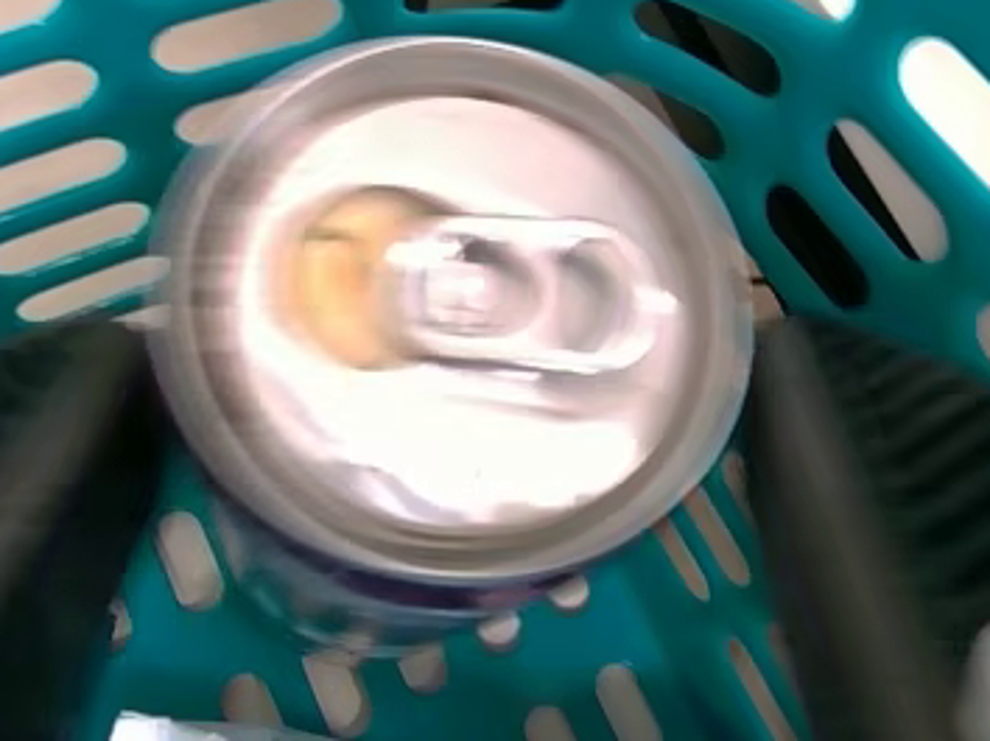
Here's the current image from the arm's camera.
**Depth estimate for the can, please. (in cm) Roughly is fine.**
approx. 10 cm

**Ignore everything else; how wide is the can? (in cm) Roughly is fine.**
approx. 6 cm

